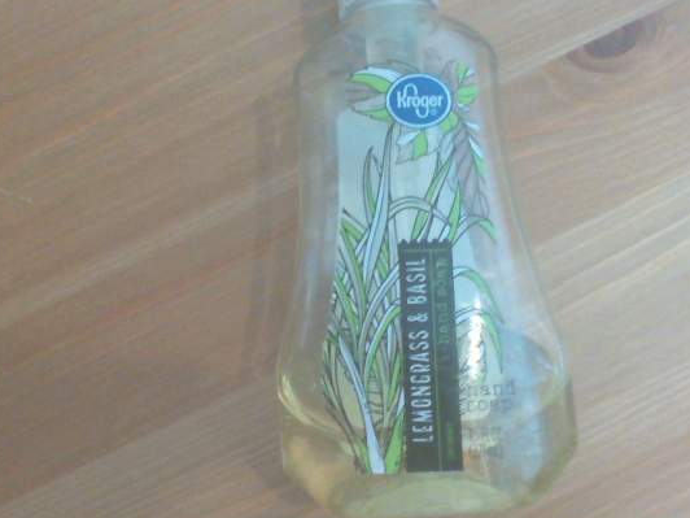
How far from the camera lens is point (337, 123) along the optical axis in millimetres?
197

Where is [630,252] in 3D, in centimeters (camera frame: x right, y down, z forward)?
(8.1, -0.2, 22.5)

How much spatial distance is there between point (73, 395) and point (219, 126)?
0.088 m

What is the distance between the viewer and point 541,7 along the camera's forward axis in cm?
23.4

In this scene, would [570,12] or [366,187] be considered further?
[570,12]

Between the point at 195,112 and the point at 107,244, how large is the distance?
47 mm

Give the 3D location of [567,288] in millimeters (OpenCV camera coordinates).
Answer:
(63, 8, 225)

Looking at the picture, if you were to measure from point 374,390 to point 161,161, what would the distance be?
0.097 metres

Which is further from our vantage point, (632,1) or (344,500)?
(632,1)

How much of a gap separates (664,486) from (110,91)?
7.63 inches

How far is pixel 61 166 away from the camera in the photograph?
0.232 metres

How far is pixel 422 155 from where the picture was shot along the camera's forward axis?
0.191 m

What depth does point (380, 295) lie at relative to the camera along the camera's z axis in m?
0.188

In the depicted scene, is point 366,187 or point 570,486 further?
point 570,486

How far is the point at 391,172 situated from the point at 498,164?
1.12 inches

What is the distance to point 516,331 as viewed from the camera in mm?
190

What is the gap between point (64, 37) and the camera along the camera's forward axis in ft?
0.774

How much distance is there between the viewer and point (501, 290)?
19.1cm

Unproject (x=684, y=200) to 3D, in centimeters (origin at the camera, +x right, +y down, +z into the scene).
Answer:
(9.7, -1.7, 22.7)

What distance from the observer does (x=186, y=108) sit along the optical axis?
233 mm

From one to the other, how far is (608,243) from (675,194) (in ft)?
0.078
